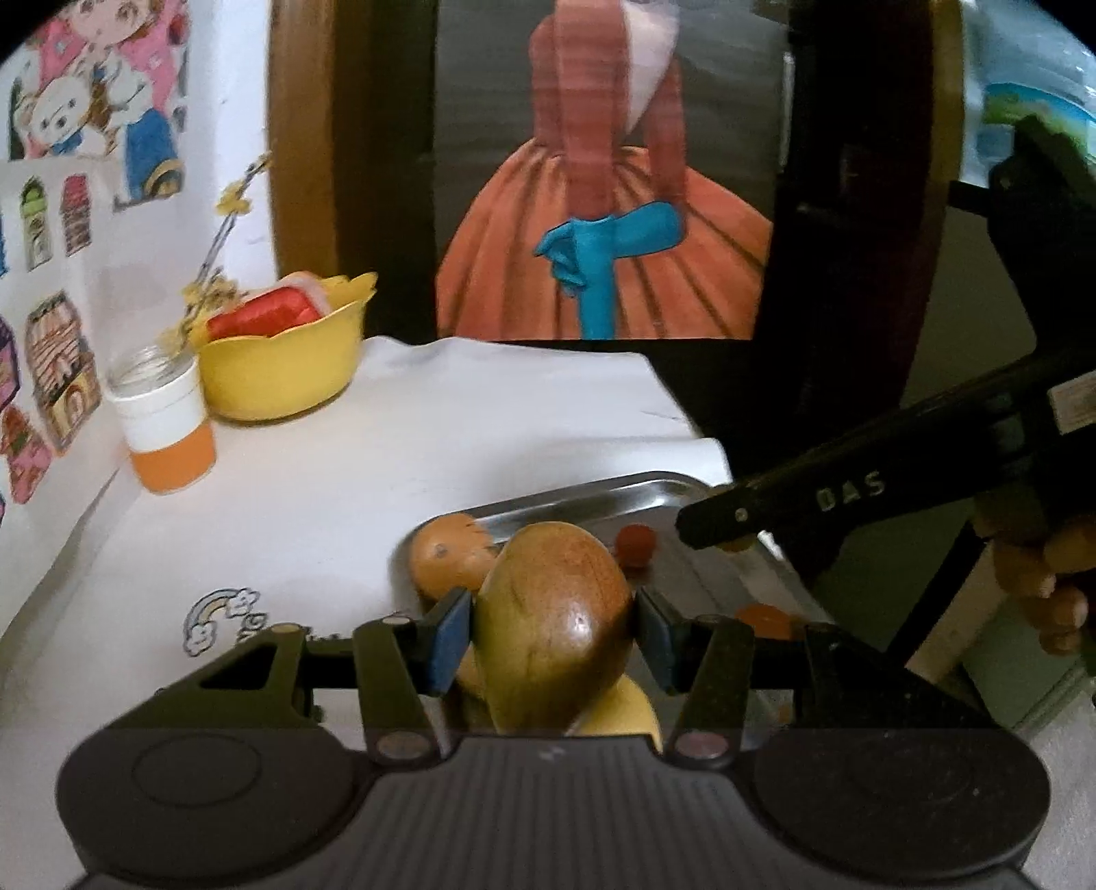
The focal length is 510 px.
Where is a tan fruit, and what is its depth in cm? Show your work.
Pixel: (553, 604)
Edge pixels: (473, 628), (628, 626)
Apparent span = sqrt((628 - 473)^2 + (628 - 626)^2) = 155 px
Real span: about 4.4 cm
Distance from the camera = focal length * real span / apparent span = 510 * 4.4 / 155 = 14.5 cm
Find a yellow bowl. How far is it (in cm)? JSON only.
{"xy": [253, 378], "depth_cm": 36.9}
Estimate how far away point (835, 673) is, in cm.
7.2
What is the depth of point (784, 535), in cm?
13.0
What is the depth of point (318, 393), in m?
0.426
